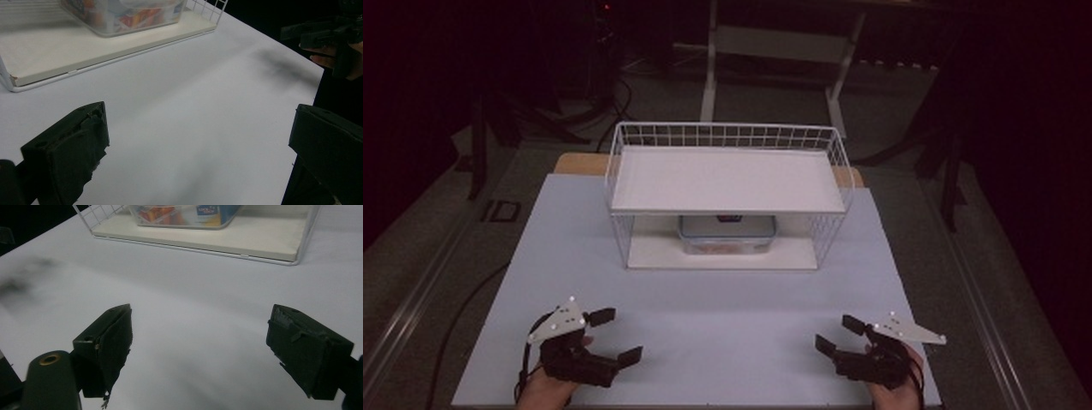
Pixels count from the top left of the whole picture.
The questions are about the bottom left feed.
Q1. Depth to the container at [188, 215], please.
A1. 27.0 cm

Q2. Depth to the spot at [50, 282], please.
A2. 31.9 cm

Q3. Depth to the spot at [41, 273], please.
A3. 35.0 cm

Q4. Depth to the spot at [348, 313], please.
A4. 15.7 cm

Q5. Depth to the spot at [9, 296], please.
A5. 32.0 cm

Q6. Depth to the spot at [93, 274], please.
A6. 30.2 cm

